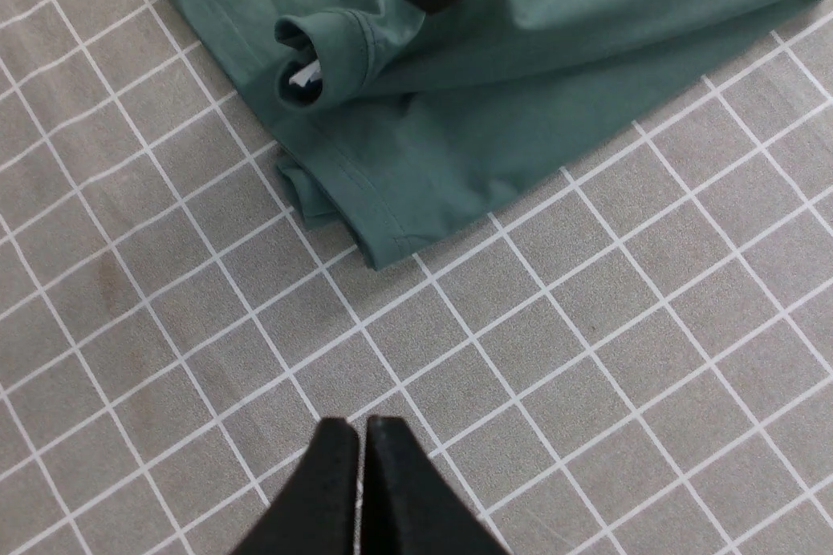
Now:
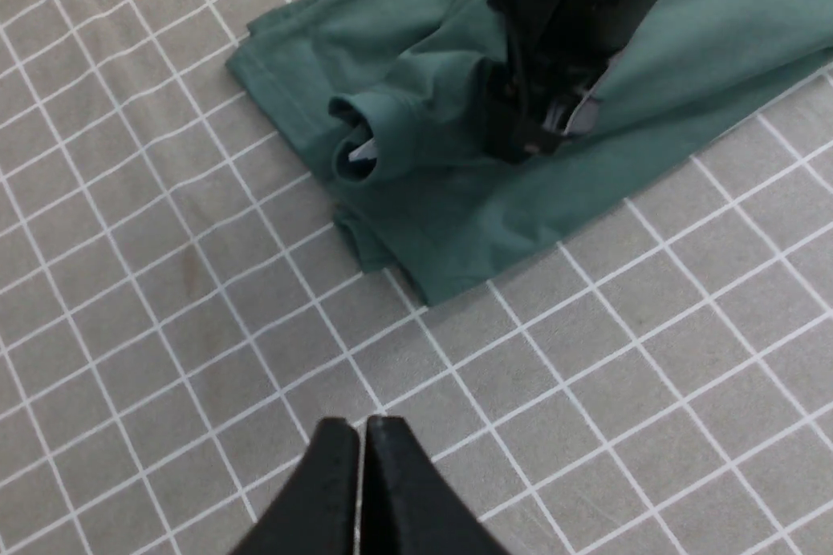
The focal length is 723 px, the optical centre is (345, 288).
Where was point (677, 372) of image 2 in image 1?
[631, 382]
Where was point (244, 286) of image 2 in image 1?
[172, 299]
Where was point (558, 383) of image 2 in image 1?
[510, 398]
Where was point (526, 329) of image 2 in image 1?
[477, 338]
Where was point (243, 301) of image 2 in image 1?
[172, 317]
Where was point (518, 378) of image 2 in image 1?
[470, 393]
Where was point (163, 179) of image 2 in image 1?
[72, 173]
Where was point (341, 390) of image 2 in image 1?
[283, 414]
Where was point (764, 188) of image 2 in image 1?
[722, 182]
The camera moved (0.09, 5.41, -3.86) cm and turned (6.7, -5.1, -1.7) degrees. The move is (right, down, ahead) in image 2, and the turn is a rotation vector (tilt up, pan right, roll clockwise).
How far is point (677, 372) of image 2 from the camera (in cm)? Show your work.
Same point in image 1: (631, 382)
Lens distortion: small
With the camera's turn undone = (631, 382) rotated by (-6.7, 5.1, 1.7) degrees = (712, 486)
Parallax in y = 486 - 372 = 114 px
Pixels from centre = 486 - 288 = 198 px
Depth = (focal length · move down - pixels from centre · move ahead) / parallax = (723 · 5.41 - 198 · (-3.86)) / 114 = (3911.43 - (-764.28)) / 114 = 4675.71 / 114 = 41.0 cm
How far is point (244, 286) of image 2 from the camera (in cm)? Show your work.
Same point in image 1: (172, 299)
Lens distortion: small
With the camera's turn undone = (172, 299) rotated by (-6.7, 5.1, 1.7) degrees = (236, 379)
Parallax in y = 379 - 286 = 93 px
Pixels from centre = 379 - 288 = 91 px
Depth = (focal length · move down - pixels from centre · move ahead) / parallax = (723 · 5.41 - 91 · (-3.86)) / 93 = (3911.43 - (-351.26)) / 93 = 4262.69 / 93 = 45.8 cm
